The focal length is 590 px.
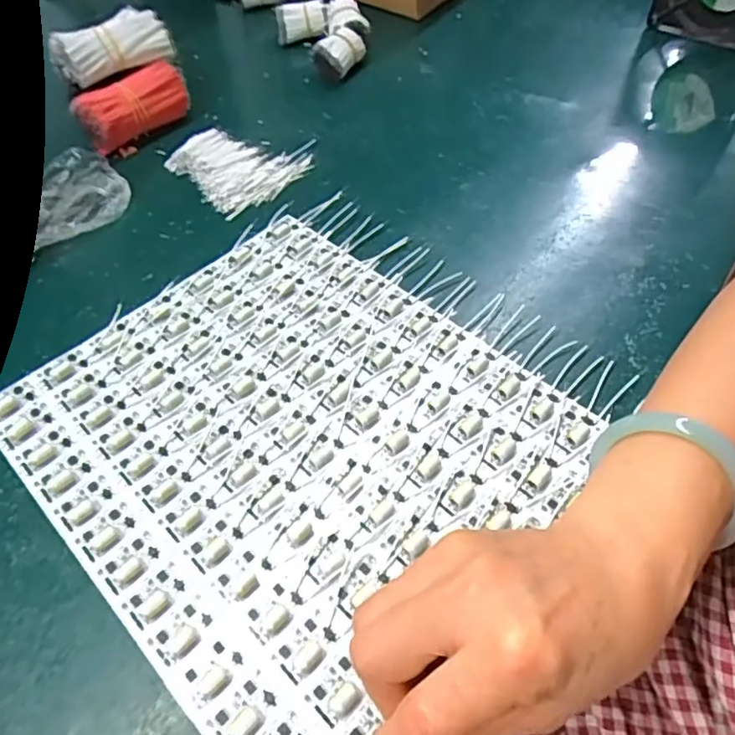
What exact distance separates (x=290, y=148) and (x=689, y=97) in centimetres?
41.5

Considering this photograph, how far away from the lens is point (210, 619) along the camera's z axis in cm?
26.9

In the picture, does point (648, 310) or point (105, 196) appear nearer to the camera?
point (648, 310)

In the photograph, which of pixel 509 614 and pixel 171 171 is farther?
pixel 171 171

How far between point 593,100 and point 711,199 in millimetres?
154

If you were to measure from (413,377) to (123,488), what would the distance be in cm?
17.1

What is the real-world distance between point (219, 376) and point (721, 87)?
22.87 inches

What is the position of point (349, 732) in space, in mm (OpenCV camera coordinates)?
(-7, 150, 241)

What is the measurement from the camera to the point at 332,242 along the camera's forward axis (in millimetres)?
430

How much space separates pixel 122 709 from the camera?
251mm

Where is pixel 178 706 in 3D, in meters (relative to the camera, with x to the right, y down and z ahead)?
(-0.080, 0.144, 0.250)

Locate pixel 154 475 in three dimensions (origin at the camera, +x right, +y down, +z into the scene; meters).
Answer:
(-0.115, 0.058, 0.317)

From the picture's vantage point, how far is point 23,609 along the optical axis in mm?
278

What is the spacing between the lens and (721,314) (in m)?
0.309

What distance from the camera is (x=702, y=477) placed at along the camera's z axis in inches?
9.60

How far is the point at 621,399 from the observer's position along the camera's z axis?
1.092 ft

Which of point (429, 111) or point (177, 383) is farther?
point (429, 111)

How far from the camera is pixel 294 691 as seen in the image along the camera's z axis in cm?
25.1

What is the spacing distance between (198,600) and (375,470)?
0.107 m

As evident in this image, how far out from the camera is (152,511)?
304mm

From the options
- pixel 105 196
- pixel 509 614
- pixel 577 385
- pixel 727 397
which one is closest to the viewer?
pixel 509 614

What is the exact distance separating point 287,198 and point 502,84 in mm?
256

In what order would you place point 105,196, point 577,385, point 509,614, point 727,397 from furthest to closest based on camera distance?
point 105,196
point 577,385
point 727,397
point 509,614
